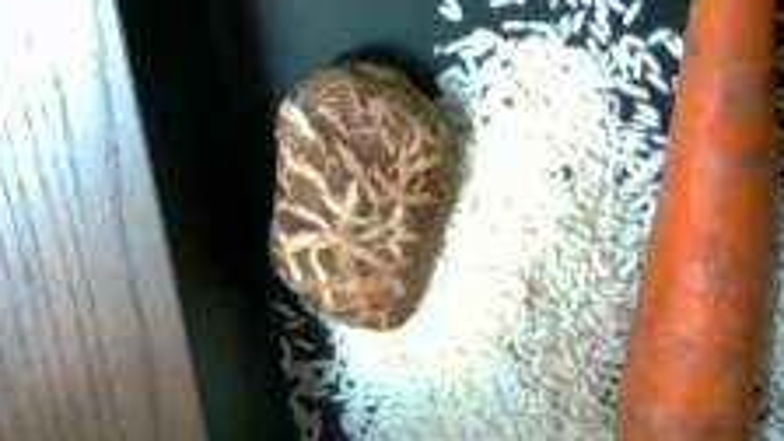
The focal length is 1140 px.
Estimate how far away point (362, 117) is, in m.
0.26
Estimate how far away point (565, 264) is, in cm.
27.2
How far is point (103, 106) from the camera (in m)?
0.29
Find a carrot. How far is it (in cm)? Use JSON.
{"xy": [694, 330], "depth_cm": 25.1}
